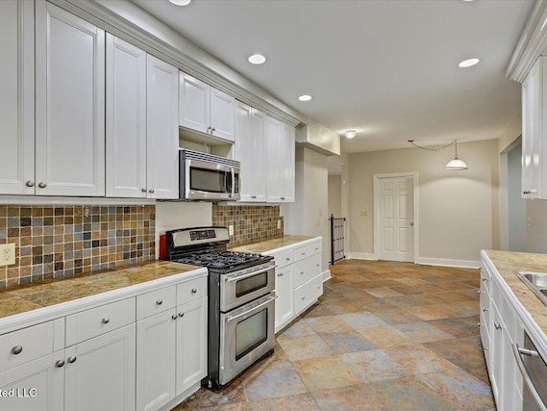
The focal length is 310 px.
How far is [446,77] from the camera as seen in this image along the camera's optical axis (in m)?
3.17

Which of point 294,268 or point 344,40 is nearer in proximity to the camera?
point 344,40

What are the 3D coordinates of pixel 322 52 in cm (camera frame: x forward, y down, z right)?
(261, -126, 40)

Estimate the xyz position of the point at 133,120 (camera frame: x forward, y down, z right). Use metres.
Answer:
(2.04, -0.56, -0.92)

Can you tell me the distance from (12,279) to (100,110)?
3.49ft

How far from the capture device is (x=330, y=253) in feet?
22.6

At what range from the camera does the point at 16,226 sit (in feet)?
5.55

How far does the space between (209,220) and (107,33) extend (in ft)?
5.81

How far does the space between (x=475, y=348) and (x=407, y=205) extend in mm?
4551

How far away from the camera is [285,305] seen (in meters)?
3.30

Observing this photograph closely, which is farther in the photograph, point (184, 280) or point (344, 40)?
point (344, 40)

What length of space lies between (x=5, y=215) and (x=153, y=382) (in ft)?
4.08

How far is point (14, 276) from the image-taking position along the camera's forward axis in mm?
1677

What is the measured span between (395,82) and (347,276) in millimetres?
3597

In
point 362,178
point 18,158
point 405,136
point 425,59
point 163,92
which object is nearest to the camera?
point 18,158

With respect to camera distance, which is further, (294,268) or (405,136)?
(405,136)

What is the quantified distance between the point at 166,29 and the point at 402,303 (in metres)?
4.14

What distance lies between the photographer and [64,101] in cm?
165

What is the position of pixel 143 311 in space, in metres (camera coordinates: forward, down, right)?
(1.74, 0.59, -0.73)

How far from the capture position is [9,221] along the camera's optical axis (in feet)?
5.45

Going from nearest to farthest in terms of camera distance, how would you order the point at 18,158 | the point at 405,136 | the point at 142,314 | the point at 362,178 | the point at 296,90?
1. the point at 18,158
2. the point at 142,314
3. the point at 296,90
4. the point at 405,136
5. the point at 362,178

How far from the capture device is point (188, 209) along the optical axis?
289 centimetres

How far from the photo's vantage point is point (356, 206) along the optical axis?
303 inches
